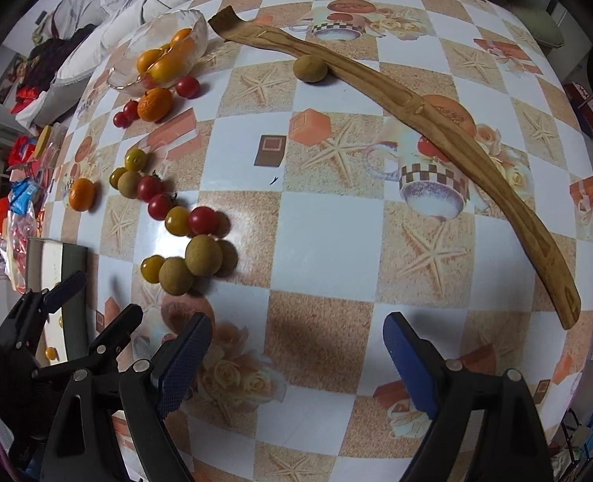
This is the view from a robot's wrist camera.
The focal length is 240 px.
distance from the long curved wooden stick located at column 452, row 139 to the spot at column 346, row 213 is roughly 9 centimeters
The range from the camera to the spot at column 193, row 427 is 15 centimeters.
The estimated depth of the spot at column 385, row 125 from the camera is 15 centimeters.
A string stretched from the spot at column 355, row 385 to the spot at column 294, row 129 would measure 18 centimeters.
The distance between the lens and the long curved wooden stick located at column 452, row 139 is 13 centimeters.
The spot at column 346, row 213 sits 15 centimeters from the camera.
